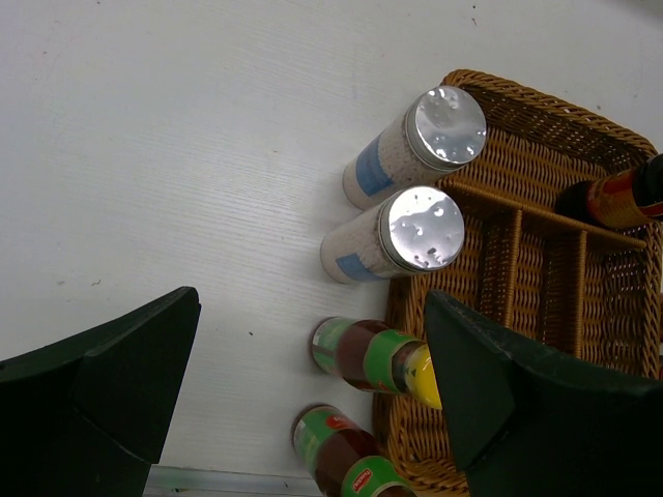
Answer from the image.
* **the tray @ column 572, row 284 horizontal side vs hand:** Right.
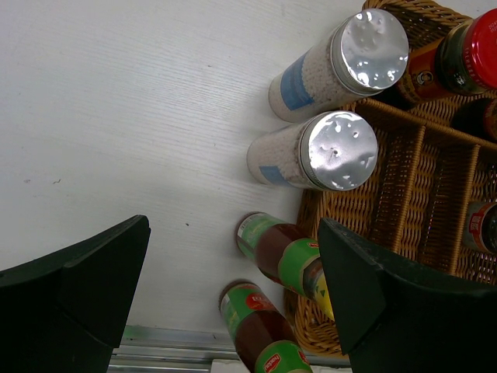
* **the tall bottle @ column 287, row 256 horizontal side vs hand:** Right.
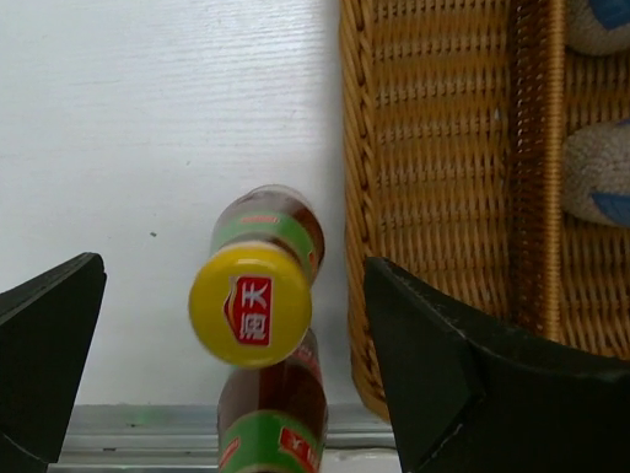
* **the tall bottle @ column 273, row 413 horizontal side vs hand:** Right.
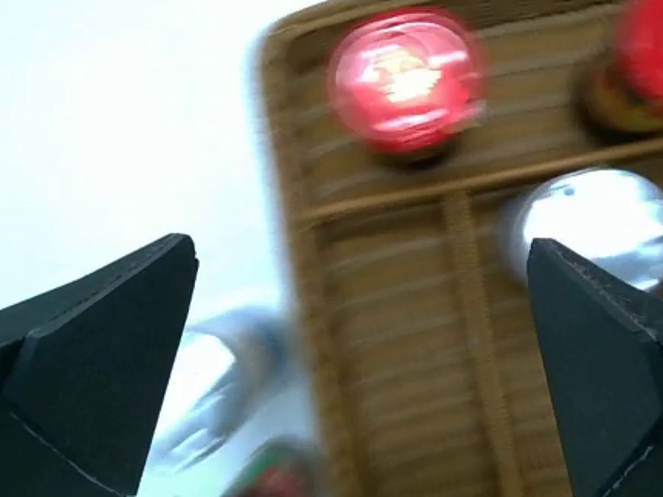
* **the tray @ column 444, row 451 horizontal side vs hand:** Right.
